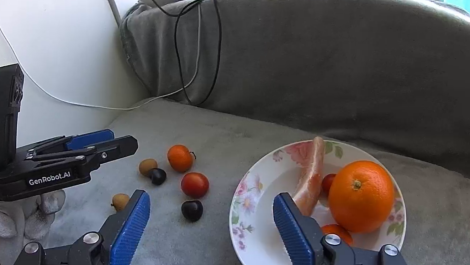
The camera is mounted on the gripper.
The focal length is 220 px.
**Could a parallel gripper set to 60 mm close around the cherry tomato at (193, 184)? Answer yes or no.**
yes

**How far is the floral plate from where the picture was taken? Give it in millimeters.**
184 mm

